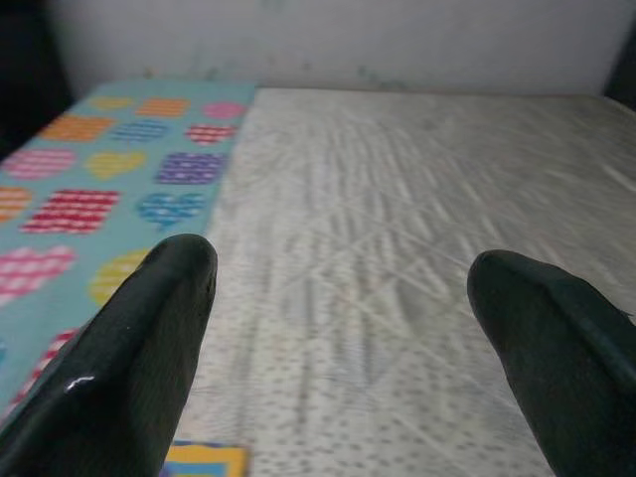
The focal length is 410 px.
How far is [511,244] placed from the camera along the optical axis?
0.698 m

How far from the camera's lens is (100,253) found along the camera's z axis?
659 mm

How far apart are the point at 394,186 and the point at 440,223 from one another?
14.6 centimetres

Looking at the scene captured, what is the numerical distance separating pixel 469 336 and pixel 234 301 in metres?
0.327

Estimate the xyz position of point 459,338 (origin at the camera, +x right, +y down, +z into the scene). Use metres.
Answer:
(0.186, 0.129, 0.532)

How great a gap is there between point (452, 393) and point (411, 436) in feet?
0.251

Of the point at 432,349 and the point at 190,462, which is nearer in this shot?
the point at 190,462

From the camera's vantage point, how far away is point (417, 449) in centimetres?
41.7

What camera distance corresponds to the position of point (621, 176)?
36.61 inches

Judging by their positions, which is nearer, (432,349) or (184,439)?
(184,439)

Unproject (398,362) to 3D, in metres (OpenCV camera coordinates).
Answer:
(0.099, 0.151, 0.500)

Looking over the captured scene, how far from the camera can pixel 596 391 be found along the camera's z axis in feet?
0.206

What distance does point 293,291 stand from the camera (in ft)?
1.947

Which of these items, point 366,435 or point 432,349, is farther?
point 432,349

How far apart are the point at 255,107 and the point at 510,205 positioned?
0.751 meters

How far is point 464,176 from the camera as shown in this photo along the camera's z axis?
892 millimetres

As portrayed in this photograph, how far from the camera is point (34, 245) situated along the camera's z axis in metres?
0.672

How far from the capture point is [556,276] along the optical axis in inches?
3.13

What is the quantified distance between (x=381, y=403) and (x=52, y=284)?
1.663ft

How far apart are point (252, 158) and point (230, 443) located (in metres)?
0.646

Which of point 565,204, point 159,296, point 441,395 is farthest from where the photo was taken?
point 565,204

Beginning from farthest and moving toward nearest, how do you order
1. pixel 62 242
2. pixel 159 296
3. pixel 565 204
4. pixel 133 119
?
pixel 133 119 → pixel 565 204 → pixel 62 242 → pixel 159 296

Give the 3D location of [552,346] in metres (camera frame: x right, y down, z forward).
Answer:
(0.042, 0.019, 0.072)
